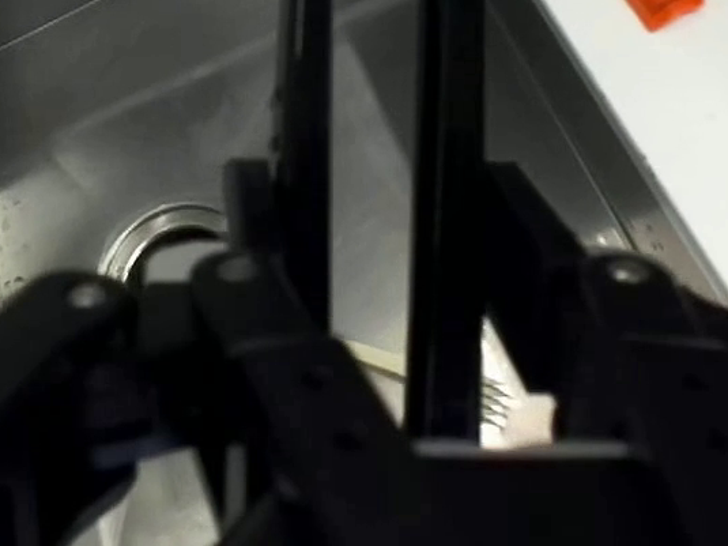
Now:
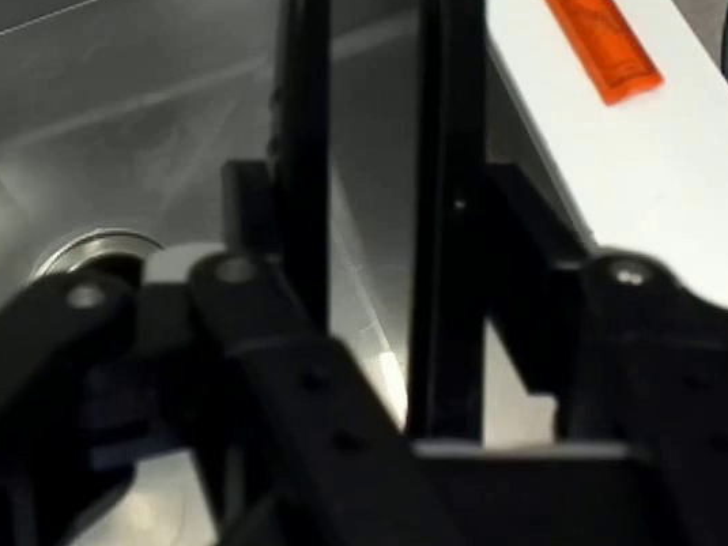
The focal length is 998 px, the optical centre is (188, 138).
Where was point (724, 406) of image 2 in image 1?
on the gripper
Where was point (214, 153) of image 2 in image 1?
[266, 119]
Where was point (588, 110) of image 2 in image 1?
[631, 38]
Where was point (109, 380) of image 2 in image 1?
on the gripper
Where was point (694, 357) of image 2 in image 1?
on the gripper
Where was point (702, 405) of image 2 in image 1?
on the gripper
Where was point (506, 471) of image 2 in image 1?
on the gripper
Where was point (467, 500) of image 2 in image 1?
on the gripper
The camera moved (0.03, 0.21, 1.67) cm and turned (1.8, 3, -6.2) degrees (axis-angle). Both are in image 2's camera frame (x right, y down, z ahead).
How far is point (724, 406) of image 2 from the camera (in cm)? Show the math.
Same point in image 1: it moves with the camera, so can't triangulate
Estimated depth ≈ 9.5 cm
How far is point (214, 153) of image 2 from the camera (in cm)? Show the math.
Same point in image 1: (266, 119)
Lens distortion: small
Corrected for the turn = (266, 119) rotated by (-1.8, -3, 6.2) degrees = (214, 156)
Disparity in y = 156 - 153 = 3 px, too small to triangulate
Estimated depth ≈ 74.5 cm
